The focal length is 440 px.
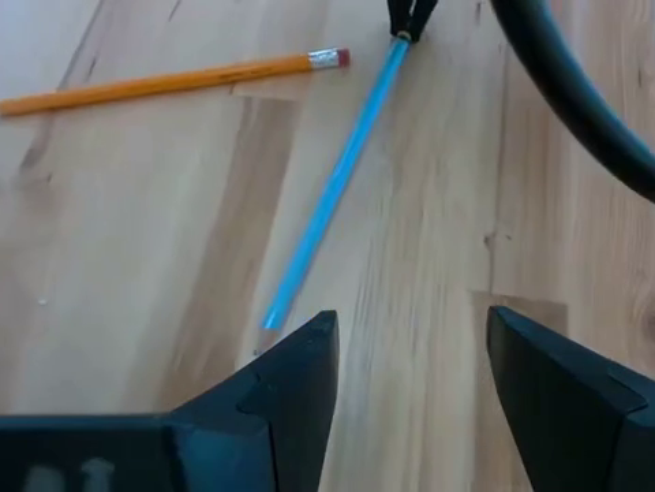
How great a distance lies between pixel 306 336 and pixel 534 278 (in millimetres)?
129

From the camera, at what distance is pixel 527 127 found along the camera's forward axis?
20.4 cm

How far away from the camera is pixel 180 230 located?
20.7 centimetres

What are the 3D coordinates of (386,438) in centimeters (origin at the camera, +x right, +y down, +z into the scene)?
(2.3, 7.3, 16.6)

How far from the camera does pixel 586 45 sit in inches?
8.55

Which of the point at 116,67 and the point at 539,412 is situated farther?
the point at 116,67

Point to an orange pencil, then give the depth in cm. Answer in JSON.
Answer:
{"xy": [163, 82], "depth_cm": 23.3}

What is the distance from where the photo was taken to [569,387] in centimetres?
6.6

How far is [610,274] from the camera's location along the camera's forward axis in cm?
17.6

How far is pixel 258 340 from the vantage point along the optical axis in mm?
185

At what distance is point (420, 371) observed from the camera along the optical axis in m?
0.17

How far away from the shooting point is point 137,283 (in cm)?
20.1

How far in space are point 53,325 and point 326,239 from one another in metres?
0.12

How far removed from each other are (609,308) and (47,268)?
244 mm

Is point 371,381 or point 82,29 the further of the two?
point 82,29

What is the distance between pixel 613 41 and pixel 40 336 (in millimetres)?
307

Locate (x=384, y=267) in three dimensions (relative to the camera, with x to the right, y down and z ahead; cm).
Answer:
(2.5, 0.9, 18.9)

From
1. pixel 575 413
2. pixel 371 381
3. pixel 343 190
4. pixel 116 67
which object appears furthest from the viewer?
pixel 116 67
